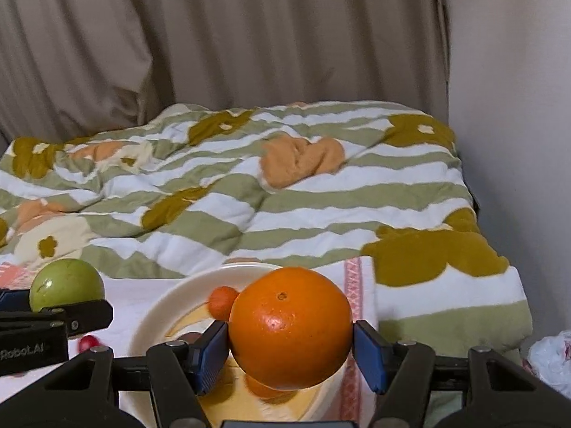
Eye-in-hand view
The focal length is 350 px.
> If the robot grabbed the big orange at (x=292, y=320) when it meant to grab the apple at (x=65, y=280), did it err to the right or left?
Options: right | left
right
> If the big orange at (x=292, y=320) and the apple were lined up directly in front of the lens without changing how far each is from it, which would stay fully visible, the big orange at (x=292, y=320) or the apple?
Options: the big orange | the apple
the big orange
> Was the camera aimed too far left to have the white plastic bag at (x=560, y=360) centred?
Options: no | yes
yes
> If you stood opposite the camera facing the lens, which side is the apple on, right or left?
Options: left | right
right
